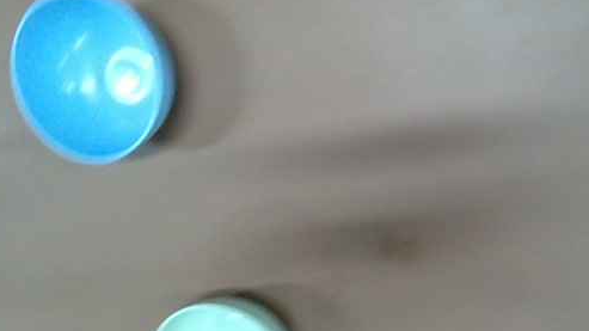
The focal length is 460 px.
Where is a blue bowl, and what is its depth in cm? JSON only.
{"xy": [91, 63], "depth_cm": 39.7}
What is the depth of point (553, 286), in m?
0.385
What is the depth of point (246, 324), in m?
0.438
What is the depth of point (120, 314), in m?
0.477
